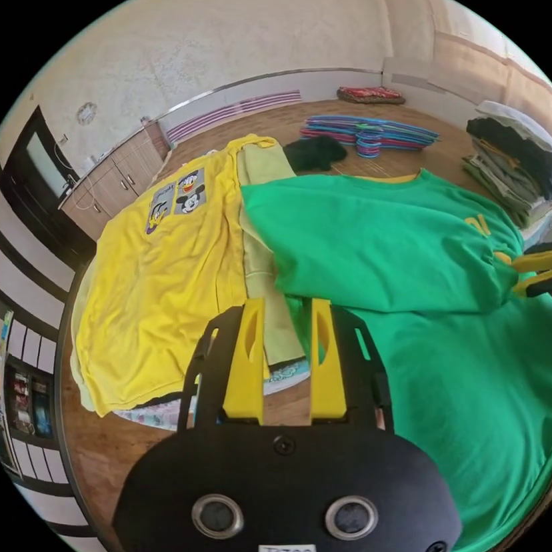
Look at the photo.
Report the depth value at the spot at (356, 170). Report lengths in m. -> about 0.441 meters
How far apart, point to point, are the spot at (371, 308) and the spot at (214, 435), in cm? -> about 20.0 centimeters
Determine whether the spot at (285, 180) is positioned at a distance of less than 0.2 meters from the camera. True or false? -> false
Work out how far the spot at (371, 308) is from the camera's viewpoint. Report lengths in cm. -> about 19.5 centimeters
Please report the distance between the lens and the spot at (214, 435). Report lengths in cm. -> about 4.3 centimeters
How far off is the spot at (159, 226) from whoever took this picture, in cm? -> about 39.8 centimeters
